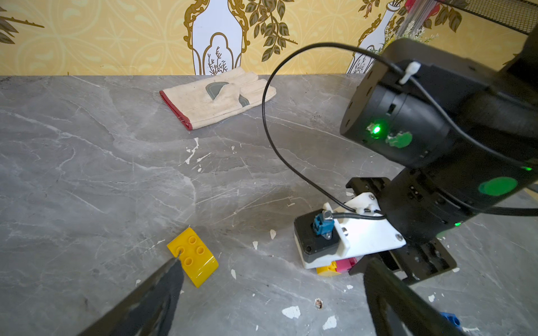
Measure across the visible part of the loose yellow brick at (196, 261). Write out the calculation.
Physical span ≈ 6.1 cm
Edges: (177, 236), (209, 277)
Apparent span = √((209 - 177)² + (277 - 236)²) = 52 px
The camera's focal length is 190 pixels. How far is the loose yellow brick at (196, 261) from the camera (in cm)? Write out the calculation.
Distance from the camera = focal length · physical span / apparent span = 190 · 6.1 / 52 = 22.3 cm
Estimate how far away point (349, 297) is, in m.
0.25
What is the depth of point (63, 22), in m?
0.35
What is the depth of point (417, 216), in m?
0.15
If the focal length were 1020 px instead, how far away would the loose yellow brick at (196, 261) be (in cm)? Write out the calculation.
Distance from the camera = focal length · physical span / apparent span = 1020 · 6.1 / 52 = 119.7 cm
